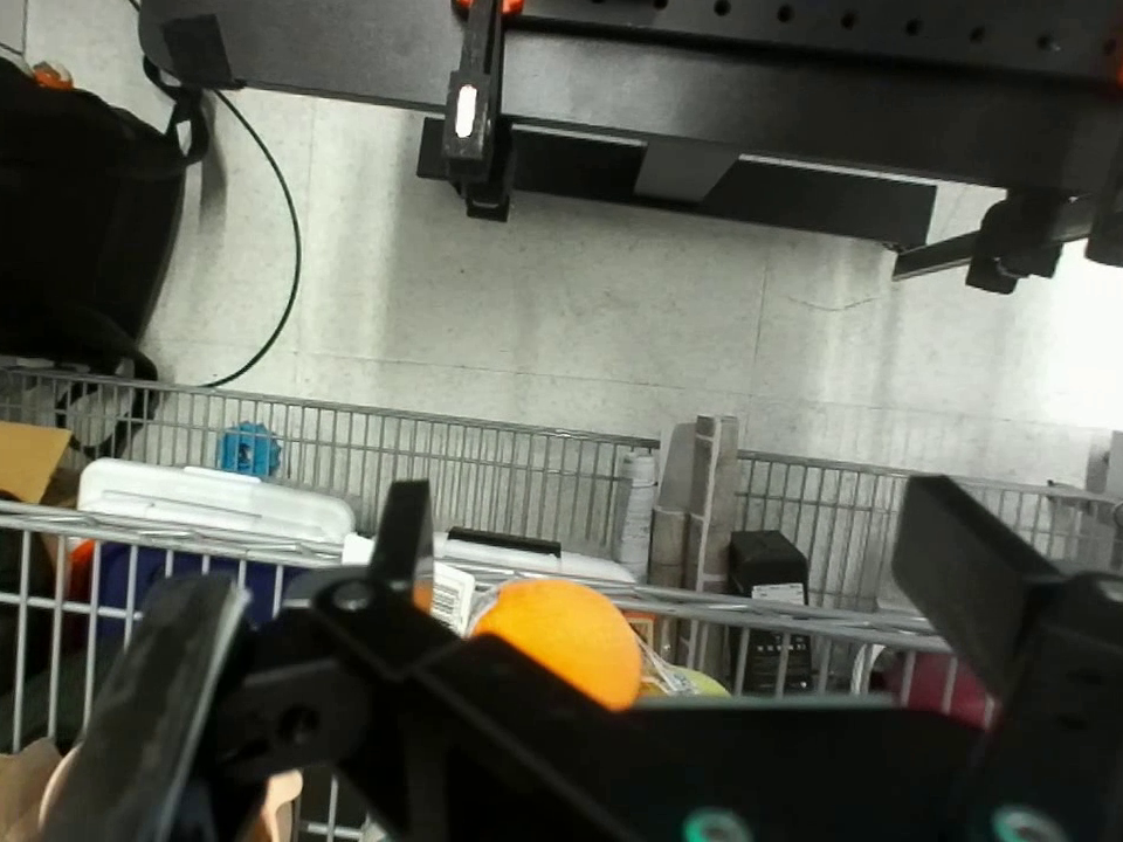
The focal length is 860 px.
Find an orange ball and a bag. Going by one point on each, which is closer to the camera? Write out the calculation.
Orange ball: at (560, 623), depth ≈ 37.5 cm
Bag: at (5, 237), depth ≈ 84.9 cm
Depths: 37.5 < 84.9
Closer to the camera: orange ball
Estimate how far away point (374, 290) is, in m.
1.169
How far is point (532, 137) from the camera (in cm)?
103.8
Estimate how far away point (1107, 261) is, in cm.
33.0
